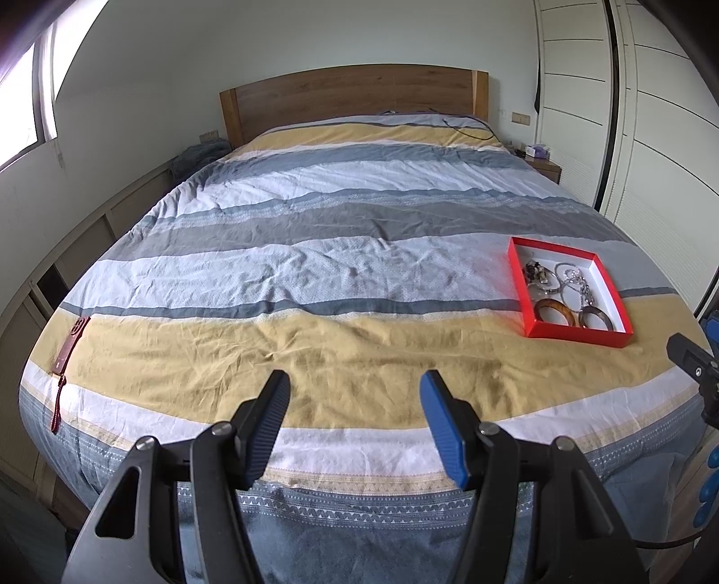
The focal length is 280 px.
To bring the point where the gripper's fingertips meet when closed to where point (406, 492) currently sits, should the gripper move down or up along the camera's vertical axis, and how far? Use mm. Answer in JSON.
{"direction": "down", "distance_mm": 134}

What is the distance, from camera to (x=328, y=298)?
1.318ft

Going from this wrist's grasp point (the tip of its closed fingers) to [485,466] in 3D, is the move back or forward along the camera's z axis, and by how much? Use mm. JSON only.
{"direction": "back", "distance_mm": 68}

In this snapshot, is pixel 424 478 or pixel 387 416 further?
pixel 387 416

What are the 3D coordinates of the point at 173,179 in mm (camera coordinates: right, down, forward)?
(-1313, -886, 1520)

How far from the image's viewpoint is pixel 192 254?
21.33 inches

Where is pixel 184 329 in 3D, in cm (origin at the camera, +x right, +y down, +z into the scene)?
(-26.7, 4.1, 37.1)

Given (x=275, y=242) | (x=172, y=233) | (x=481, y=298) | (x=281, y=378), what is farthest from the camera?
(x=172, y=233)

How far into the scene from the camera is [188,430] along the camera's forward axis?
25.4 cm

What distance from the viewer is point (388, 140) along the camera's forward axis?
1.233 meters

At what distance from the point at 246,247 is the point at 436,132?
128.5 centimetres

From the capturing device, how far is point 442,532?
17.0cm

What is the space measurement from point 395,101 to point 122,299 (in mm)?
1831

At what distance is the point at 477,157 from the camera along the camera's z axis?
1029 millimetres

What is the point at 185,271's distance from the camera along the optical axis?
49.5 centimetres

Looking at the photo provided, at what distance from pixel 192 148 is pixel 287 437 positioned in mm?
2147

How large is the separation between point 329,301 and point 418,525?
30.9cm

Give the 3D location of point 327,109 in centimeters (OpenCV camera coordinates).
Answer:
(-18.8, -128.1, 149.7)

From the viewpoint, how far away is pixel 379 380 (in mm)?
296

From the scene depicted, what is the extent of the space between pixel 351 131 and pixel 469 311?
4.306 ft

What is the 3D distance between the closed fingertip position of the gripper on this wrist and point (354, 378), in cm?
17.7

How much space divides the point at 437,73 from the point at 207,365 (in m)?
2.003

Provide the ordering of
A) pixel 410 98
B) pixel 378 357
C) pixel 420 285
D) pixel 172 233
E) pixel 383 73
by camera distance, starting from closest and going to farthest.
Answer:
pixel 378 357 → pixel 420 285 → pixel 172 233 → pixel 383 73 → pixel 410 98

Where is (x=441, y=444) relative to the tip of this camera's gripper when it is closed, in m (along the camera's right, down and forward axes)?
(0.030, 0.014, -0.047)

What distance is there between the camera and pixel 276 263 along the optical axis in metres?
0.478

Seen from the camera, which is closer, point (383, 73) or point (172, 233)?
point (172, 233)

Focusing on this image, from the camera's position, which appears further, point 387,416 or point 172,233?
point 172,233
